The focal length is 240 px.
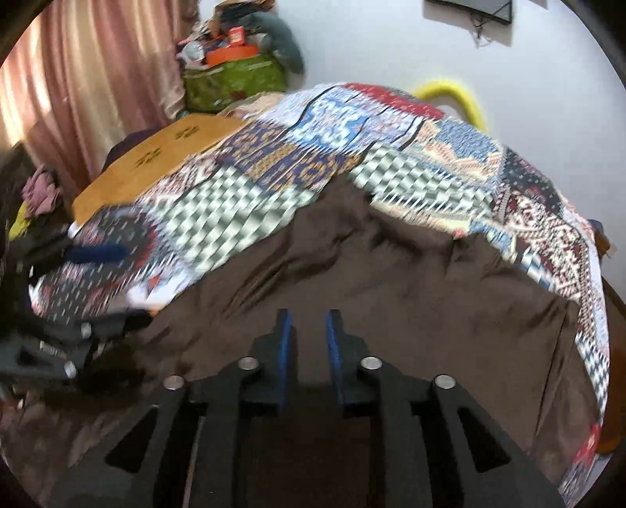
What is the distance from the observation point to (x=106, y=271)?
21.8 centimetres

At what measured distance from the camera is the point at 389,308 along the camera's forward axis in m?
0.147

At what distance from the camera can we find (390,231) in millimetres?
179

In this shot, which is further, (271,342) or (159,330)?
(159,330)

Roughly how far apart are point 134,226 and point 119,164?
1.642ft

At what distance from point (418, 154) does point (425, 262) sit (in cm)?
25.4

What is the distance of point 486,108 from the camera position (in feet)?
2.301

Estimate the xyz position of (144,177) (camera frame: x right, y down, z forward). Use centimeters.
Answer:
(-37.1, -18.8, 44.4)

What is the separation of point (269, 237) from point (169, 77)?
174.1 centimetres

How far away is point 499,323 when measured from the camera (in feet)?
0.397

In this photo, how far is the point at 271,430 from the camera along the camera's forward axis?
0.103 m

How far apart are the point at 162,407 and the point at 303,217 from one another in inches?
6.01

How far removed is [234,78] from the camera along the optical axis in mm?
990

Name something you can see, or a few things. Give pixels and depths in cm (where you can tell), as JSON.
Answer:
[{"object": "wrinkled brown garment", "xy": [391, 281], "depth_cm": 16.0}, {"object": "pink curtain", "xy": [78, 78]}]

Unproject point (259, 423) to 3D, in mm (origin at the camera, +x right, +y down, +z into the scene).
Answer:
(-25, 87, 105)

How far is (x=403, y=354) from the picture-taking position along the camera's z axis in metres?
0.126

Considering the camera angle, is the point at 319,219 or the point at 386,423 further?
the point at 319,219

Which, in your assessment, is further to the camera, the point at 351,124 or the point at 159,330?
the point at 351,124
